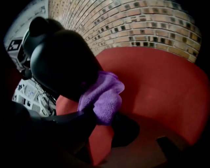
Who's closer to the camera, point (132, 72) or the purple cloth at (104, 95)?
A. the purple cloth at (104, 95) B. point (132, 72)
A
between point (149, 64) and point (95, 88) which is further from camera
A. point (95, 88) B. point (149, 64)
B
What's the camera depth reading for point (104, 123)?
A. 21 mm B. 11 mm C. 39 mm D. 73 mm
D
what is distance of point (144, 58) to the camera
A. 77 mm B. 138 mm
B
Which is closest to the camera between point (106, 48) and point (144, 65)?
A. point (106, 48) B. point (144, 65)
B
